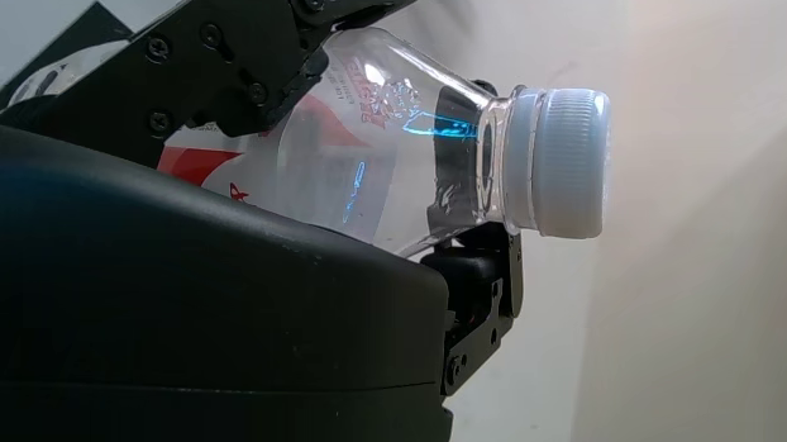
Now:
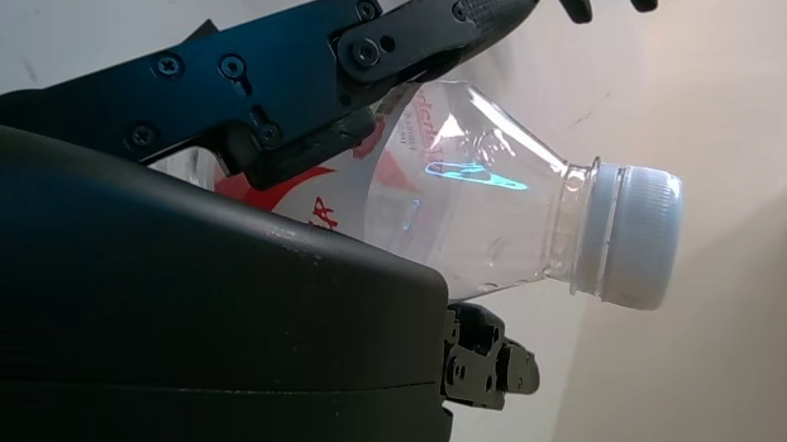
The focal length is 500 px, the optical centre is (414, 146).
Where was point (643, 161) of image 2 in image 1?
[636, 108]
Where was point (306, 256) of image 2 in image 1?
on the gripper
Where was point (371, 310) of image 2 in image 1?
on the gripper
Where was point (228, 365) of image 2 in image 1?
on the gripper
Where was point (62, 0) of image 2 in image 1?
out of view
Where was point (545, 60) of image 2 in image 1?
[510, 14]
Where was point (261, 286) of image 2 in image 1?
on the gripper
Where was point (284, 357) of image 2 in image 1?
on the gripper
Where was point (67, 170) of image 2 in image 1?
on the gripper
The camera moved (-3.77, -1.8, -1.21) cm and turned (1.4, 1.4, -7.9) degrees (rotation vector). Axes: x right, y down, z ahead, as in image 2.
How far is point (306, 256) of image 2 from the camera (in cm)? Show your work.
Match in image 1: it moves with the camera, so can't triangulate
Depth ≈ 6.6 cm
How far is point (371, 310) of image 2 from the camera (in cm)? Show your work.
Match in image 1: it moves with the camera, so can't triangulate
Depth ≈ 7.4 cm
